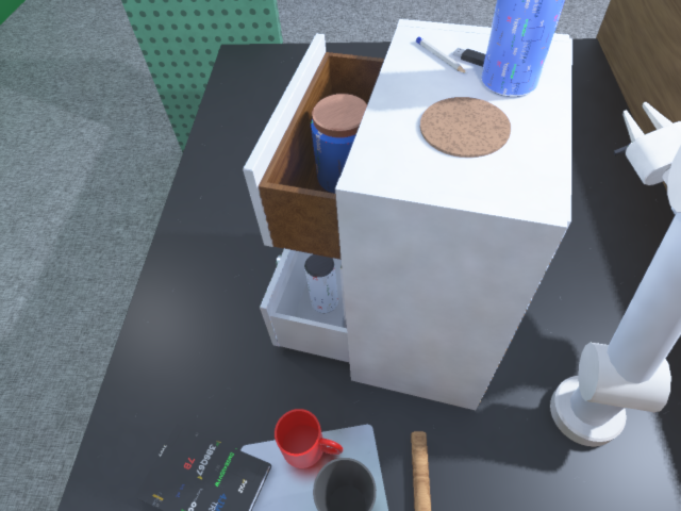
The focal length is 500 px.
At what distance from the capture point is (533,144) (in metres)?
0.529

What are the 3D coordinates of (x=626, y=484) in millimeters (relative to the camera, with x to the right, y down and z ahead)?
(450, 361, 782)

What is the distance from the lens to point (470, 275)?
558mm

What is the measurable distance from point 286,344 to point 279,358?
3.8cm

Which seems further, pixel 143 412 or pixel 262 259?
pixel 262 259

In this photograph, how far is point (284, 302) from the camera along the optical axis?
88.8cm

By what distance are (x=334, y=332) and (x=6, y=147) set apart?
7.331 feet

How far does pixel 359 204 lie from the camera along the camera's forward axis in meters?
0.514

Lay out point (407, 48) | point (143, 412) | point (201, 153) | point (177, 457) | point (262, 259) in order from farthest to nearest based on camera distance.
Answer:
point (201, 153) → point (262, 259) → point (143, 412) → point (177, 457) → point (407, 48)

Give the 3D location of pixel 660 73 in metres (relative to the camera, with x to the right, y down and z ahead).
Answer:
(0.753, -0.427, 1.170)

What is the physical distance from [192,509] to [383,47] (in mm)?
1341

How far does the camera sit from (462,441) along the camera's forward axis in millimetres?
833

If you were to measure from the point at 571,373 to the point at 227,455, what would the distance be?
61.9 cm

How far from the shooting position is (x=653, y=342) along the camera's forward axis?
0.630 meters

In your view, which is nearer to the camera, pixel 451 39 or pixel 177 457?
pixel 451 39

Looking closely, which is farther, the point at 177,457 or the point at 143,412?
the point at 143,412

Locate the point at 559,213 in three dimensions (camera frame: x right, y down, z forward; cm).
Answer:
(20.7, -4.0, 47.1)

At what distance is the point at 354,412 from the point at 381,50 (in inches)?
44.25

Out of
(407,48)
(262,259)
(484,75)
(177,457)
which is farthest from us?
(262,259)

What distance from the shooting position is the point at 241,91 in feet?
4.730

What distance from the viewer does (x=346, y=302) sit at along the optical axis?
683mm

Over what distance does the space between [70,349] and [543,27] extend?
1705mm

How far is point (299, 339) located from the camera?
0.886 metres
